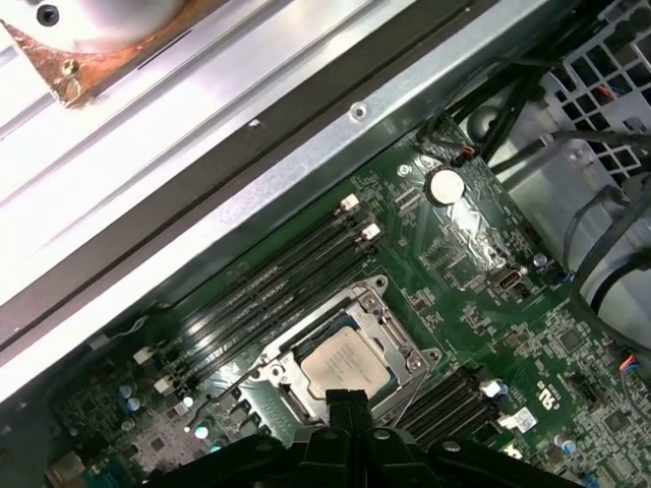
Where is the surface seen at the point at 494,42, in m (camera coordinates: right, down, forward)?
(0.043, -0.052, 0.100)

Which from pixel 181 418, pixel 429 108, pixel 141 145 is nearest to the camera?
pixel 429 108

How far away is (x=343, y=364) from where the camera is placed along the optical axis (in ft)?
0.781

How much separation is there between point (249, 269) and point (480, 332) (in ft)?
0.479

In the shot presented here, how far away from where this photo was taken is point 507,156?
0.861 feet

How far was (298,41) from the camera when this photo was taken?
0.270m

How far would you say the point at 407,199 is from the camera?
0.810 ft

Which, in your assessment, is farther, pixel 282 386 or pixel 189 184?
pixel 282 386

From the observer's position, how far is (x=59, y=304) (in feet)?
0.312

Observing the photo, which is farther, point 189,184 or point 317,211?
point 317,211

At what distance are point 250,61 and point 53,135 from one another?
0.140 meters

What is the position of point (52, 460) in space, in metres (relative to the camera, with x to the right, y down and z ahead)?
(-0.149, 0.117, 0.220)

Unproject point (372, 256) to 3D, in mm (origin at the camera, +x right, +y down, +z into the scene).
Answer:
(30, 5, 245)

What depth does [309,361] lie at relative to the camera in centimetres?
23.8

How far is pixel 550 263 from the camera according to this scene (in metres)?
0.247

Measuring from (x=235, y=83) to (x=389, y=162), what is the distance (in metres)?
0.117

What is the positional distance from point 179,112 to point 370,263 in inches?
6.36

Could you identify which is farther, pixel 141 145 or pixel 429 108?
pixel 141 145

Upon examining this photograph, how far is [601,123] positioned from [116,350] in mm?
320

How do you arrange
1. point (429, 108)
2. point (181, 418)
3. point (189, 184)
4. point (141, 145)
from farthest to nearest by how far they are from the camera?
point (141, 145) > point (181, 418) > point (429, 108) > point (189, 184)

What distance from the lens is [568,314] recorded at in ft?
0.814

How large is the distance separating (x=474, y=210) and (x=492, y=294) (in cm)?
5.2

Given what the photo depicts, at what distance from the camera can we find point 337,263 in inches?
9.62
